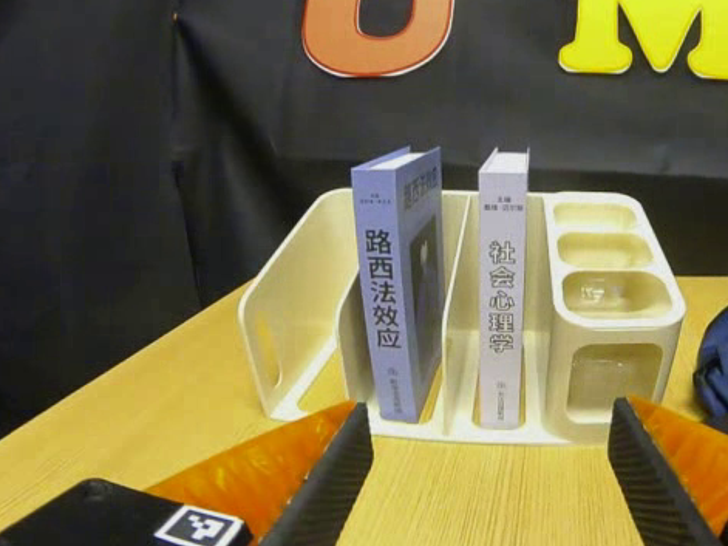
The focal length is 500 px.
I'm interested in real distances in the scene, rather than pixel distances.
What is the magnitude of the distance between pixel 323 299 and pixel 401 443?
0.21m

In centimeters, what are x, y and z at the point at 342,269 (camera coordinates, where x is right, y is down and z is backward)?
(-2.5, -0.3, -54.4)

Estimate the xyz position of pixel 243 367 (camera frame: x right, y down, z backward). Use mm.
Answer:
(-127, 110, -485)

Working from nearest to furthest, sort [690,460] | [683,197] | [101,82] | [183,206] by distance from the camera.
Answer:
[690,460] < [683,197] < [101,82] < [183,206]

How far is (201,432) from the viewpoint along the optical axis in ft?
1.25

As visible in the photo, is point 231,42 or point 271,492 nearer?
point 271,492

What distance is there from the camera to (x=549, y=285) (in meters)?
0.35

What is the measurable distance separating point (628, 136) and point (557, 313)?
44.4 centimetres

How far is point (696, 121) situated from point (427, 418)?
57.7cm

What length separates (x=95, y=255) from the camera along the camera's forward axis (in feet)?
2.52

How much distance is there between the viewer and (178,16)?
2.548 feet

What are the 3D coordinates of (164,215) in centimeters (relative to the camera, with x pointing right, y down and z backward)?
(-37.7, -10.4, -85.5)

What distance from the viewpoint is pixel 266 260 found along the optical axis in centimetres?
89.2

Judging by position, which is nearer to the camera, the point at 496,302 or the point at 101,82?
the point at 496,302

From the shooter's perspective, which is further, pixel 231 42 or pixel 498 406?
pixel 231 42

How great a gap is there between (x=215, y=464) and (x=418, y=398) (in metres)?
0.27

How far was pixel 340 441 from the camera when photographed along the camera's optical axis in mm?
133

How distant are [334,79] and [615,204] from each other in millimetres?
497

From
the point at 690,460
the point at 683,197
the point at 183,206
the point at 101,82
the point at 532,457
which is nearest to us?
the point at 690,460

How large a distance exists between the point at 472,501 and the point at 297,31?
0.76 m

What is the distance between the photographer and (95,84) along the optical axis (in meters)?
0.69

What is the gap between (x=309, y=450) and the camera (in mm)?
129

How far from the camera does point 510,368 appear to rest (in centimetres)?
33.3
